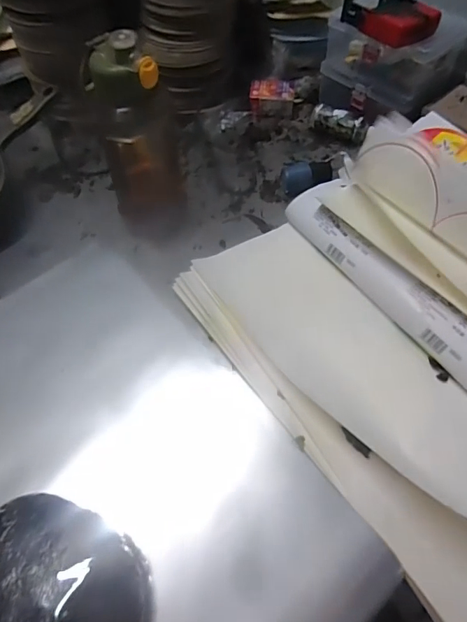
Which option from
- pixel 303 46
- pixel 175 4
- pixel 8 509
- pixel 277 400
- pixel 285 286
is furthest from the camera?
pixel 303 46

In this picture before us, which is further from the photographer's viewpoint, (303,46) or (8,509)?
(303,46)

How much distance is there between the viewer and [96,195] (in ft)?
2.106

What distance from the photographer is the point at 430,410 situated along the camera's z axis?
466 millimetres

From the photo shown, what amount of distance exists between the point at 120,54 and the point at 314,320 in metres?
0.366

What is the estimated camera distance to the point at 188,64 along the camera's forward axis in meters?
0.665

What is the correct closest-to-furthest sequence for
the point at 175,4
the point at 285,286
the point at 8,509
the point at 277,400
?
the point at 8,509 < the point at 277,400 < the point at 285,286 < the point at 175,4

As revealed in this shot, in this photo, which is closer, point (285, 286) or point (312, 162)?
point (285, 286)

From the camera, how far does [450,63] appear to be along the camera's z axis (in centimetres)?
62.2

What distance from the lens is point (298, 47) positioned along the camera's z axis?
690mm

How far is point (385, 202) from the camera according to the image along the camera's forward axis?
0.523 metres

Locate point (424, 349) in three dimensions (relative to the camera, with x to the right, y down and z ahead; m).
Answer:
(0.219, 0.045, 0.475)

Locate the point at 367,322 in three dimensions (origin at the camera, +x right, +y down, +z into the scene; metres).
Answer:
(0.164, 0.014, 0.507)

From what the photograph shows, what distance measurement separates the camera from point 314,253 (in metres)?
0.547

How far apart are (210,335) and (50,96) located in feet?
1.377

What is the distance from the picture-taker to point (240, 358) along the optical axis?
1.561 feet

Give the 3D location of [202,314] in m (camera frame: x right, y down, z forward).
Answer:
(-0.038, 0.005, 0.505)

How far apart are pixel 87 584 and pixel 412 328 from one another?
40.8cm

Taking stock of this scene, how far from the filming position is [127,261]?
1.826 ft

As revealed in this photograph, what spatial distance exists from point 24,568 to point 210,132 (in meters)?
0.669

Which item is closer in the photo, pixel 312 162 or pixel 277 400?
pixel 277 400

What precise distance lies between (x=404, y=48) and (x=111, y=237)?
0.497m

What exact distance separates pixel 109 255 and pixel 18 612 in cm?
39.5
